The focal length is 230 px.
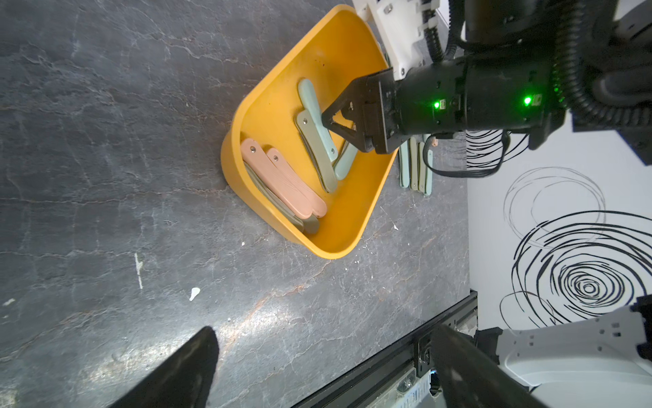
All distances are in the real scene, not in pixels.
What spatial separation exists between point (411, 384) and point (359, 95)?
471mm

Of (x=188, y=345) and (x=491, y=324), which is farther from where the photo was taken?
(x=491, y=324)

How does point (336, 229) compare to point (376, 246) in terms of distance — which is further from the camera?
point (376, 246)

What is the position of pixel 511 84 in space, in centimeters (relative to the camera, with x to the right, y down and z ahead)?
(12.6, -7.7, 15.2)

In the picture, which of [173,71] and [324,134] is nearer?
[173,71]

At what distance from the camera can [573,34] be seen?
12.2 centimetres

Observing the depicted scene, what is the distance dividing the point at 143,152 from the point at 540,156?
0.85m

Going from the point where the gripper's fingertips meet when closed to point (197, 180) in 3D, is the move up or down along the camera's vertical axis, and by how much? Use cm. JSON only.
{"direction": "up", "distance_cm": 7.2}

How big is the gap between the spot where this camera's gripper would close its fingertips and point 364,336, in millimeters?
290

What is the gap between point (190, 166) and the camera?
0.20m

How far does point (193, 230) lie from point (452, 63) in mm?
250

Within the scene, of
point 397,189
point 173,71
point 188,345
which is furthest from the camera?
point 397,189

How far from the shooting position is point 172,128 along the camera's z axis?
0.626ft

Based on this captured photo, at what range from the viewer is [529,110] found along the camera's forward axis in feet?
0.50

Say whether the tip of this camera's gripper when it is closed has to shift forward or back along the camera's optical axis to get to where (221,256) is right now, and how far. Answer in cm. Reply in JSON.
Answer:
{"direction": "forward", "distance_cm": 11.7}

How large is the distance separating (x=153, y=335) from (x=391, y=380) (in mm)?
366

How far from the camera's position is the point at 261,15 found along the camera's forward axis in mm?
249

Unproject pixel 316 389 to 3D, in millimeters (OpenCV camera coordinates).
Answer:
(-9, 210, 280)

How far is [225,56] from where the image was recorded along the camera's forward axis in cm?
22.2

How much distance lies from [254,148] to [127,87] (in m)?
0.10

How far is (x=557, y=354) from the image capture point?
1.046 ft

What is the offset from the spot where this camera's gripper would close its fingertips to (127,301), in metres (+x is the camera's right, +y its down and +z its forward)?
(-0.145, 0.015, 0.072)

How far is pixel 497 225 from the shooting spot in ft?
2.20

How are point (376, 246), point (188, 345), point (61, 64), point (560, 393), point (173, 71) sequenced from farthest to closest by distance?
point (560, 393) → point (376, 246) → point (173, 71) → point (61, 64) → point (188, 345)

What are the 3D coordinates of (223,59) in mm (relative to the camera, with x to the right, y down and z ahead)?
(-97, -133, 221)

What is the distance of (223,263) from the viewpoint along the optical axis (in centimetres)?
21.4

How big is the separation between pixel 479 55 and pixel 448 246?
49.6cm
